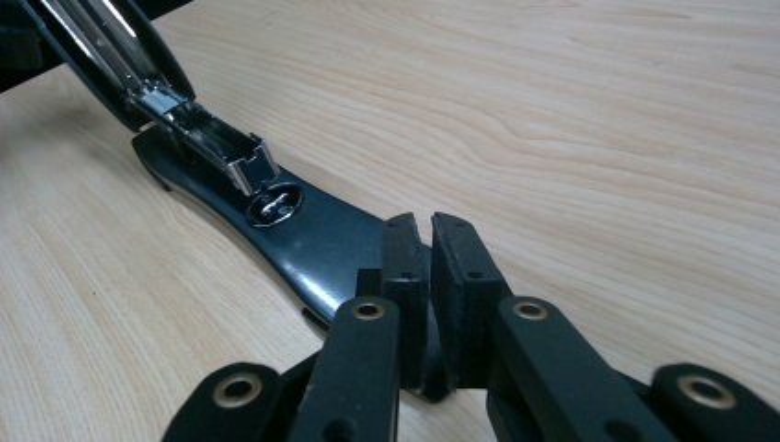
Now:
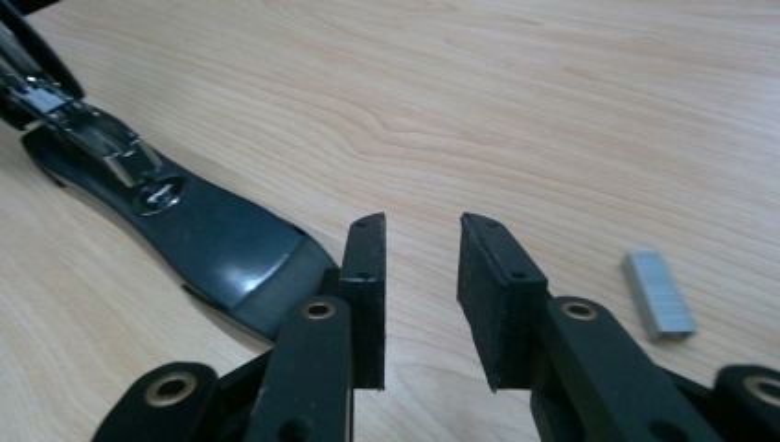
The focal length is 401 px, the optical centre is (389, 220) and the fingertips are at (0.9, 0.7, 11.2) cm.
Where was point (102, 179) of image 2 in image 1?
[212, 185]
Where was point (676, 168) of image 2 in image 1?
out of view
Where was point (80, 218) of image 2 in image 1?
[186, 224]
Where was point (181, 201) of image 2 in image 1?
[297, 213]
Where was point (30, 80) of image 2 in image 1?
[146, 82]
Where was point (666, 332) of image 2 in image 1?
out of view
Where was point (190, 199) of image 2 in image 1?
[307, 211]
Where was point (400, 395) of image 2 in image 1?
out of view
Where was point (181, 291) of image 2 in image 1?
[298, 315]
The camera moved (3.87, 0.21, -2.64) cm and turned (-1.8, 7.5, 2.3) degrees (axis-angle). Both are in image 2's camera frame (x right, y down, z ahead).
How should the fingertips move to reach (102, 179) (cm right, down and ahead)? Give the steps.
In image 1: (212, 185)
Lens distortion: too large to triangulate
Depth ≈ 21.2 cm
Right of the camera = (x − centre x) × depth / focal length = (102 − 389) × 21.2 / 401 = -15.2 cm
Down from the camera = (y − centre y) × depth / focal length = (179 − 220) × 21.2 / 401 = -2.2 cm
Offset = (right, down, depth) − fingertips = (-15.2, -2.2, 21.2) − (0.9, 0.7, 11.2) = (-16.1, -2.9, 10.0) cm
If I closed now, would that point be between the fingertips? no
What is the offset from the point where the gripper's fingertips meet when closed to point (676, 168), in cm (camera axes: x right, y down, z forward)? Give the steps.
In image 1: out of view, so can't triangulate
Depth ≈ 20.0 cm
Right of the camera = (x − centre x) × depth / focal length = (676 − 389) × 20.0 / 401 = 14.3 cm
Down from the camera = (y − centre y) × depth / focal length = (168 − 220) × 20.0 / 401 = -2.6 cm
Offset = (right, down, depth) − fingertips = (14.3, -2.6, 20.0) − (0.9, 0.7, 11.2) = (13.4, -3.3, 8.8) cm
If I closed now, would that point be between the fingertips? no
